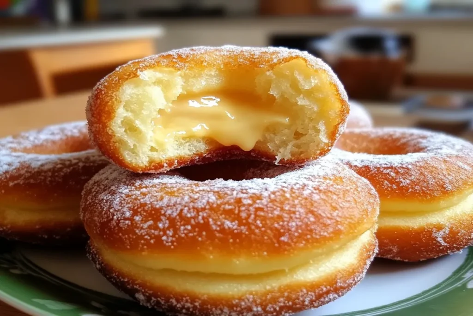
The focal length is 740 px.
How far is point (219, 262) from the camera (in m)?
0.19
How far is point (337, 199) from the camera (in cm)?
20.2
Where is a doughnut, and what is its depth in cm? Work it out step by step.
Position in the image: (217, 108)
Edges: (88, 116), (346, 101)
Size in the image = sqrt((346 - 88)^2 + (116 - 101)^2) = 258 px
True size ≈ 7.8 cm
Depth = focal length * true size / size in the image = 740 * 7.8 / 258 = 22.4 cm
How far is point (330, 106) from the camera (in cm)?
22.1
